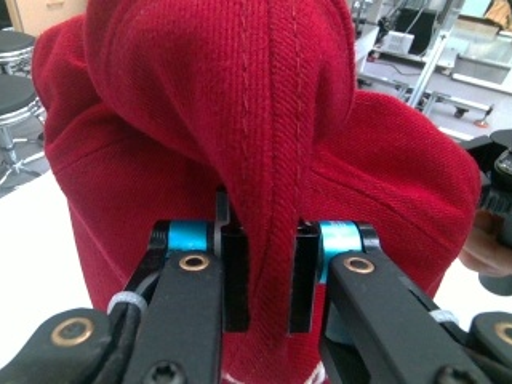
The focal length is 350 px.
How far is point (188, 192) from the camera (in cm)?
11.0
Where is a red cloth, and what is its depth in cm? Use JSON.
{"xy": [200, 96], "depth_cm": 9.4}
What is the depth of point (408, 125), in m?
0.12
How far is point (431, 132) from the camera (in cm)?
11.6
